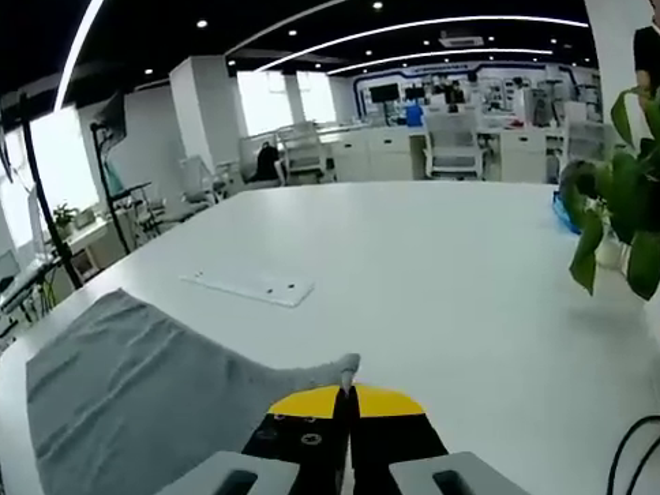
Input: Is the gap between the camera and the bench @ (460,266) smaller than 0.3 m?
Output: No
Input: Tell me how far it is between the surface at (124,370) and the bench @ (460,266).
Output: 0.51 m
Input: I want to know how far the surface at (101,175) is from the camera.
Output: 1.49 m
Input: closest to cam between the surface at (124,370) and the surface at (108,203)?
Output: The surface at (124,370)
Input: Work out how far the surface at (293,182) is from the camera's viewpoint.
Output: 2.96 m
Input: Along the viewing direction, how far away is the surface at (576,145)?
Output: 1.48 m
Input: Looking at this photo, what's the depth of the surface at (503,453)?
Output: 0.15 m
